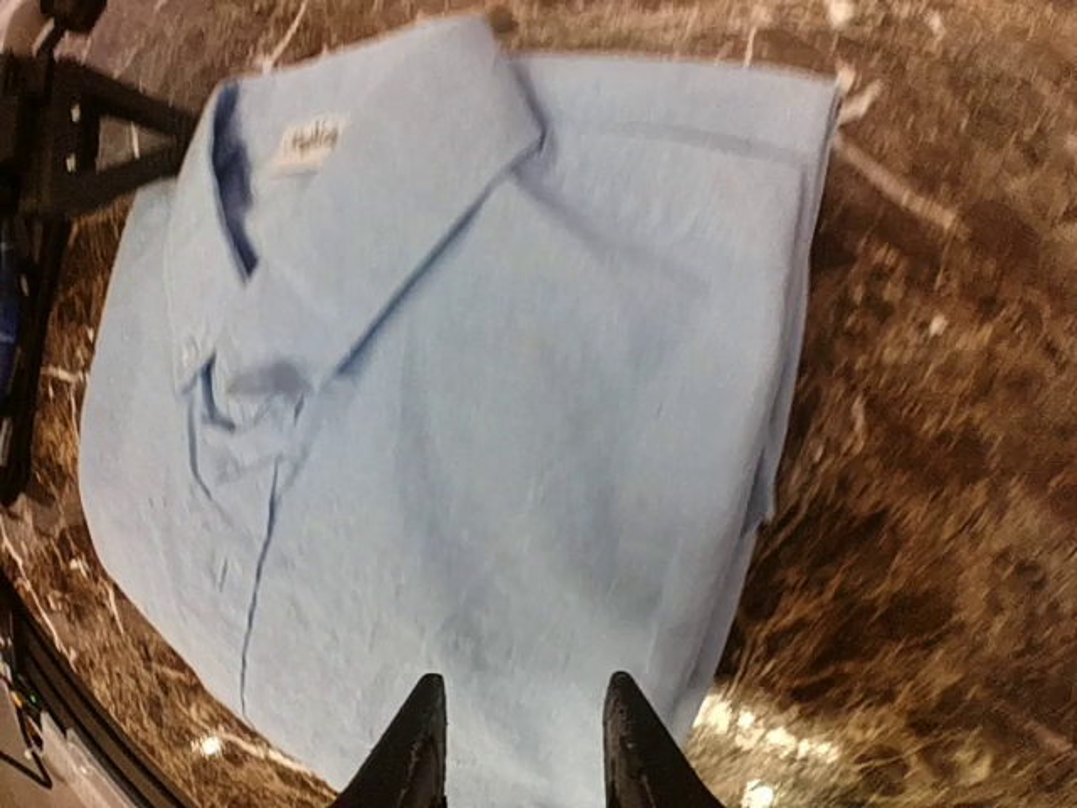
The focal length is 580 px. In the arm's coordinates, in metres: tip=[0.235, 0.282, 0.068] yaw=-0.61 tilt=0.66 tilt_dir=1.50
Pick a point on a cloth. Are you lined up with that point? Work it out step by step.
Cloth: at (440, 394)
Where the gripper would land if lowered vertically: (582, 643)
Error right in the picture ≈ -0.035 m
Error up in the picture ≈ 0.059 m
Picture right, in the arm's axes = (cos(yaw), sin(yaw)) = (cos(-0.61), sin(-0.61)) = (0.820, -0.573)
Picture up, in the arm's axes = (-sin(yaw), cos(yaw)) = (0.573, 0.820)
Move = error right * picture right + error up * picture up = -0.035 * (0.820, -0.573) + 0.059 * (0.573, 0.820) = (0.005, 0.068) m
Target = tip + move = (0.235, 0.282) + (0.005, 0.068) = (0.240, 0.350) m
Distance to move = sqrt(0.005^2 + 0.068^2) = 0.068 m
Lined up (within 0.02 m)? 0.068 >= 0.02, so no
